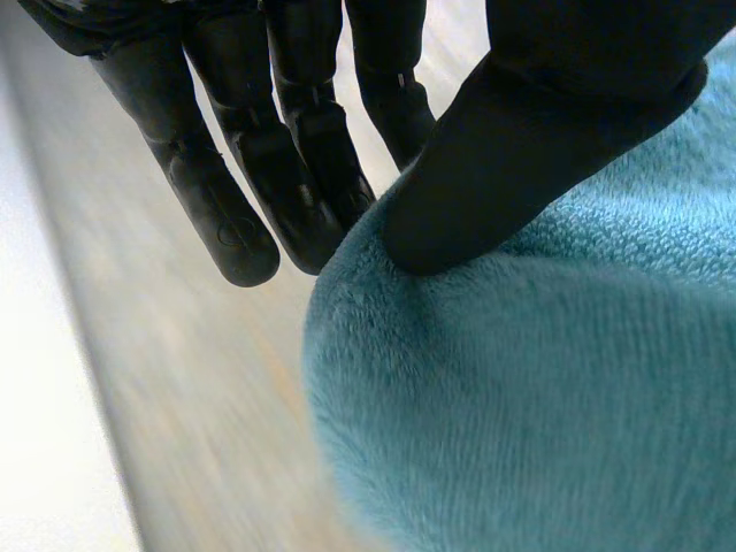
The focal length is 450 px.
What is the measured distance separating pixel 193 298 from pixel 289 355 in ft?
0.518

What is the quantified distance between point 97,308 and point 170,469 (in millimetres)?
256

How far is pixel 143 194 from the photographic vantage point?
0.684m

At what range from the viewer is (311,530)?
488mm

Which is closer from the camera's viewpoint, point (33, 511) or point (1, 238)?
point (33, 511)

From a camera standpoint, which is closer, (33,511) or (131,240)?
(33,511)

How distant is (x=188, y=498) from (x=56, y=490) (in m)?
0.131

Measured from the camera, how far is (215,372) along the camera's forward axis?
56.5 cm

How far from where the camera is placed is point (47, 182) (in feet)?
2.452

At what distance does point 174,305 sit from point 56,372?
0.528 ft

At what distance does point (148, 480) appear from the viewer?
1.746 ft

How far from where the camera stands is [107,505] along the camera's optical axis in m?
0.502

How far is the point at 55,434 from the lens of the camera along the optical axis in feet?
1.647

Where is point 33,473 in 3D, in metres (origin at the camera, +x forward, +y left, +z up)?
(0.449, 0.336, -0.194)

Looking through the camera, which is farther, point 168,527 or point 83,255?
point 83,255

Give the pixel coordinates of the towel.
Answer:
(541,403)

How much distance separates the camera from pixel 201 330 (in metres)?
0.586

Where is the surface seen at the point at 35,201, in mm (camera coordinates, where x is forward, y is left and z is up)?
(733, 547, 128)
